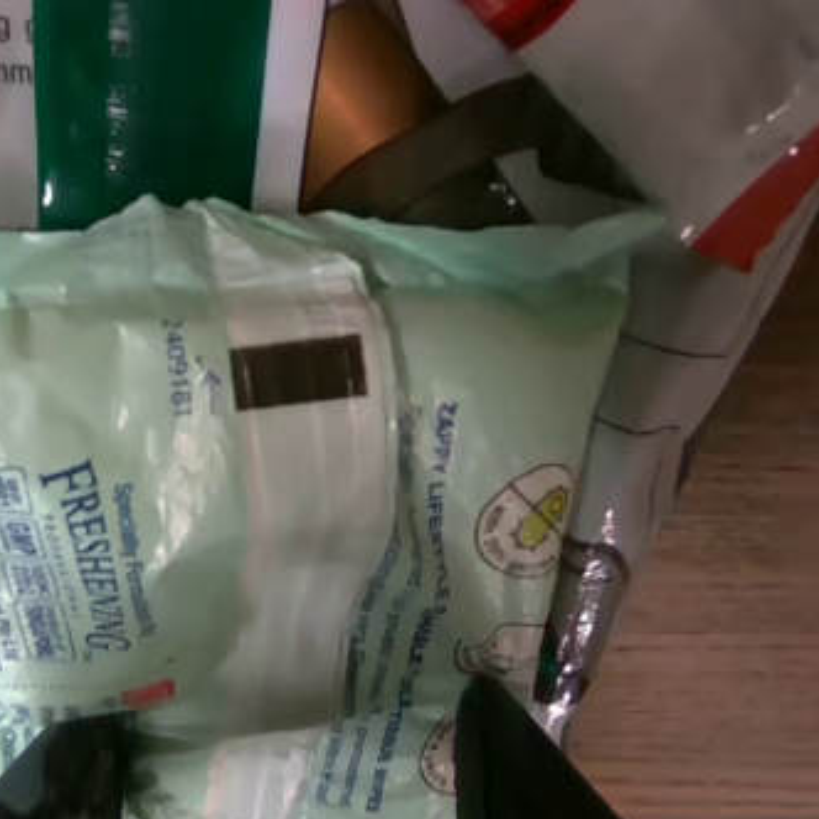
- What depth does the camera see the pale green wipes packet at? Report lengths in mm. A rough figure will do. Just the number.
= 62
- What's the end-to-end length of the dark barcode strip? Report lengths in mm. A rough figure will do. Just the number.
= 10
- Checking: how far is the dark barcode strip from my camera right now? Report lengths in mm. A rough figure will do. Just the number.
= 63
